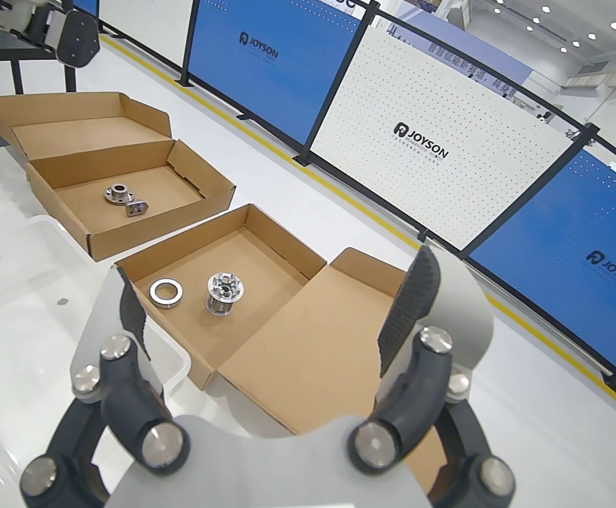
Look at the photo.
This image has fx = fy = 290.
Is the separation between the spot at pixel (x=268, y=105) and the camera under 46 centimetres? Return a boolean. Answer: False
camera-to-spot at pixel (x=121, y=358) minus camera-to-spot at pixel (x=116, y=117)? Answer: -51.2 centimetres
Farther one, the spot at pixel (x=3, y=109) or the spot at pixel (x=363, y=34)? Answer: The spot at pixel (x=363, y=34)
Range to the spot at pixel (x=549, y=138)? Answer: 80.1 centimetres
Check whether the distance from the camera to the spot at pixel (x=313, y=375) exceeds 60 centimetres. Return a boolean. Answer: False
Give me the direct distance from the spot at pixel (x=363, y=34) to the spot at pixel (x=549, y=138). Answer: 64.6 centimetres
